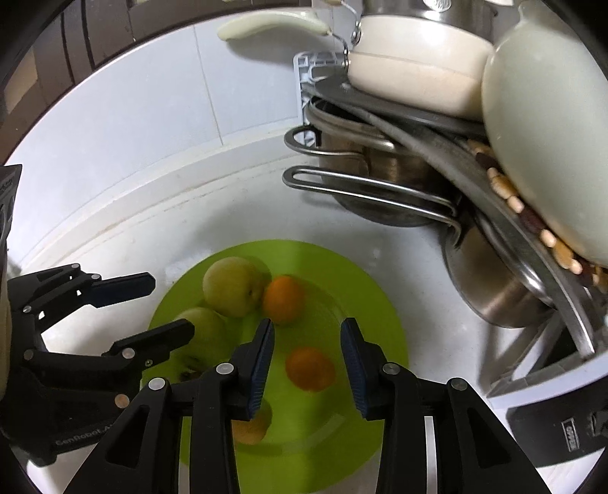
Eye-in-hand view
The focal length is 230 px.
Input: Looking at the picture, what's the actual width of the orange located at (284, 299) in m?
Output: 0.033 metres
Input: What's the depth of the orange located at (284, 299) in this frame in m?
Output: 0.175 metres
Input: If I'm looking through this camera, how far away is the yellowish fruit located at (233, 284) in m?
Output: 0.166 metres
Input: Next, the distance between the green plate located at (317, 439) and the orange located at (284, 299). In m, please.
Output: 0.110 metres
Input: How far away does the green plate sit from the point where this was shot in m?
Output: 0.130 metres
